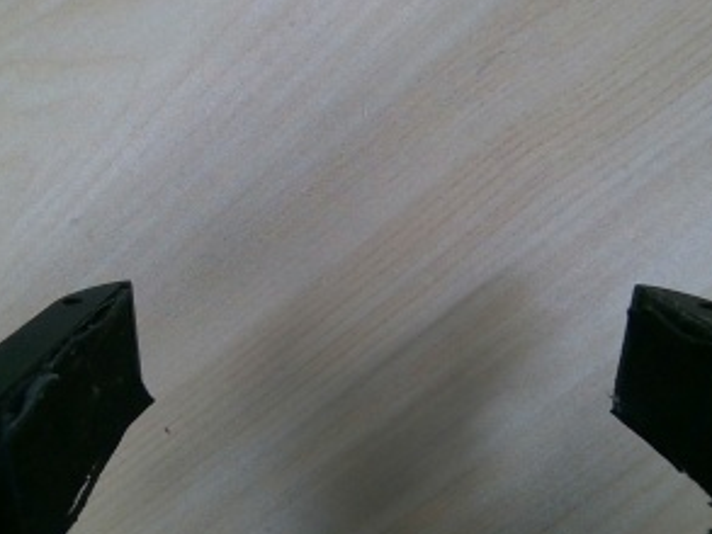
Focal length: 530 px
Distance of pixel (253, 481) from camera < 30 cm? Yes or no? Yes
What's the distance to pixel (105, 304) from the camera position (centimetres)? 7.9
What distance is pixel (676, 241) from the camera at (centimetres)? 12.7
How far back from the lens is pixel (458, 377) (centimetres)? 12.8
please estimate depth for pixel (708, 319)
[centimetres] 7.7
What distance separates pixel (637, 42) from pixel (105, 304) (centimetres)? 13.0
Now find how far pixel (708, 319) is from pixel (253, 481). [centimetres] 10.3
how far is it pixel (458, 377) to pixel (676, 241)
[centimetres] 6.0
